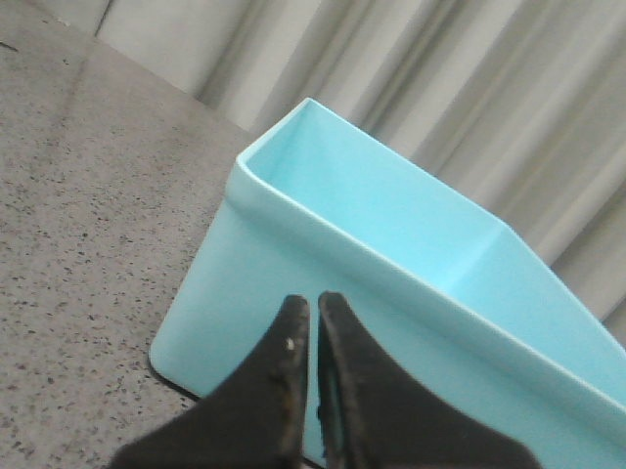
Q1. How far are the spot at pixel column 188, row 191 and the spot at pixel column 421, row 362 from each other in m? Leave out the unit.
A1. 0.248

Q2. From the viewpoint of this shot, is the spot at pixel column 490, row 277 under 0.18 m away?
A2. no

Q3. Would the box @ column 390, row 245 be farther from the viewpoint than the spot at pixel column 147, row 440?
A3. yes

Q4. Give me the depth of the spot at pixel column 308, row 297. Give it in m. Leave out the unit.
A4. 0.184

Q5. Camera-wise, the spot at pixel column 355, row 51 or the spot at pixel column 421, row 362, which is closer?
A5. spot at pixel column 421, row 362

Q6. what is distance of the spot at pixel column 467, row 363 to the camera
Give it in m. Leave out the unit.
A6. 0.188

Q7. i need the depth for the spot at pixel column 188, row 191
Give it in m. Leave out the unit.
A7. 0.379

